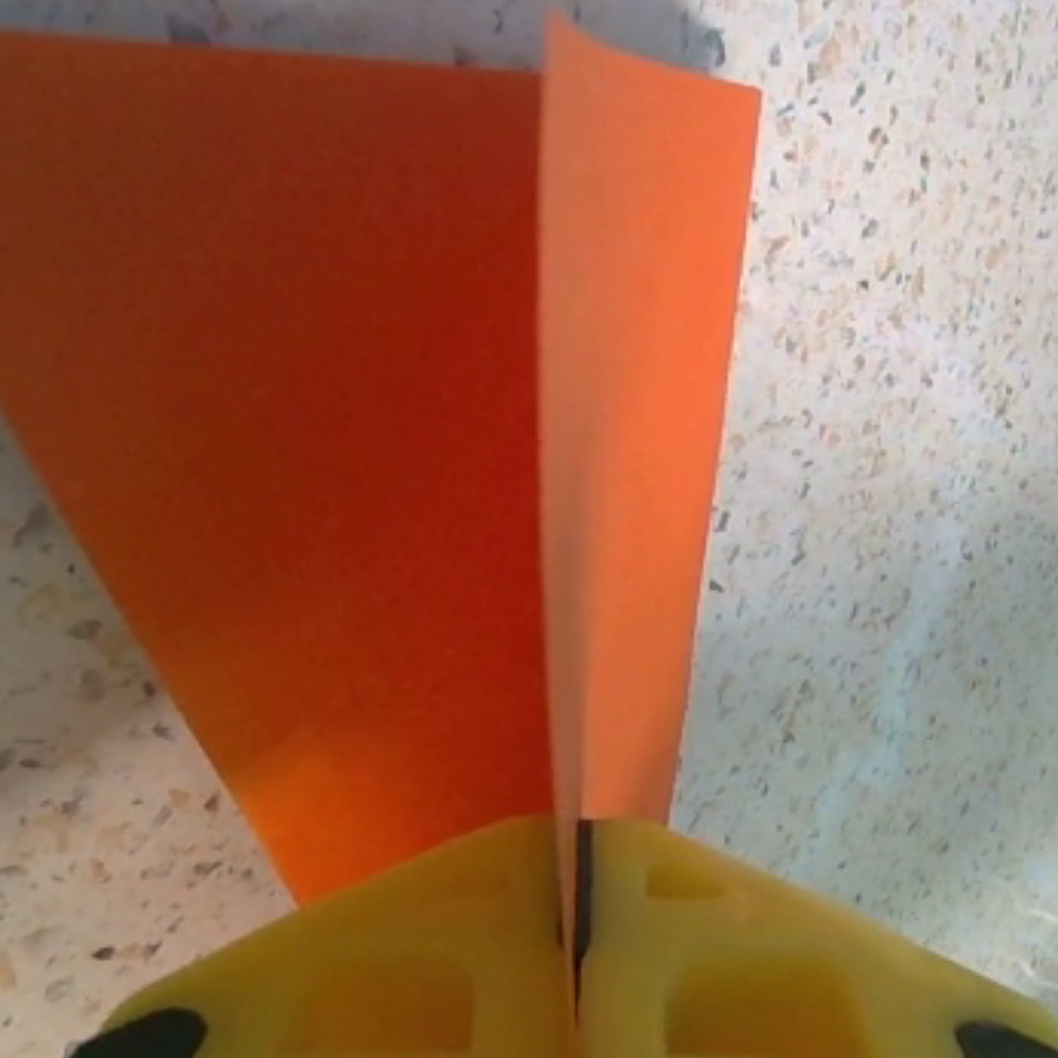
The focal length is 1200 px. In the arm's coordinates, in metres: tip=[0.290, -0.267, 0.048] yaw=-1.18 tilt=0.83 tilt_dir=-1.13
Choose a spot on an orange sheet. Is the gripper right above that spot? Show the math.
Orange sheet: at (233, 276)
Going straight down, the gripper lands at: (320, 699)
Gap right in the picture ≈ -0.003 m
Gap up in the picture ≈ 0.042 m
Picture right, in the arm's axes = (cos(yaw), sin(yaw)) = (cos(-1.18), sin(-1.18)) = (0.381, -0.925)
Picture up, in the arm's axes = (-sin(yaw), cos(yaw)) = (0.925, 0.381)
Move = gap right × picture right + gap up × picture up = -0.003 × (0.381, -0.925) + 0.042 × (0.925, 0.381) = (0.038, 0.019) m
New position = tip + move = (0.290, -0.267) + (0.038, 0.019) = (0.328, -0.248) m
Length of the move = √(0.038² + 0.019²) = 0.042 m
Lined up (within 0.02 m)? 0.042 ≥ 0.02, so no
